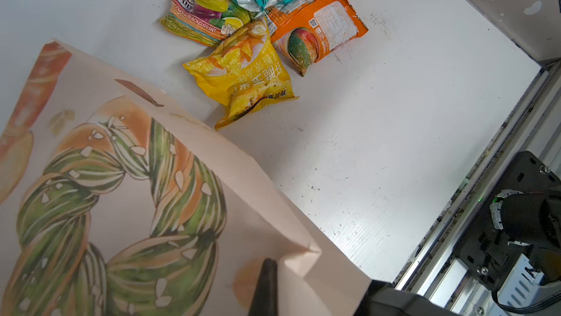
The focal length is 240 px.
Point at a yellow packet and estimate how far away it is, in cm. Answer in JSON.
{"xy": [242, 76], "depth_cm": 32.3}
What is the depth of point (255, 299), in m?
0.073
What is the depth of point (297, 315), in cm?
6.6
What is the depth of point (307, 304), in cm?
7.0
